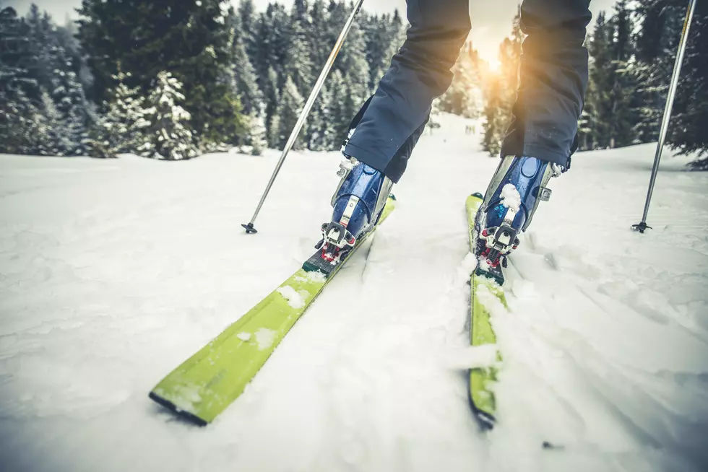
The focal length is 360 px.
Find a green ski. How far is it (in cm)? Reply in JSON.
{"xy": [245, 343], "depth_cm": 90.4}
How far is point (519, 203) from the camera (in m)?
1.243
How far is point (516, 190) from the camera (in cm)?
126.1
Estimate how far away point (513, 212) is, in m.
1.237
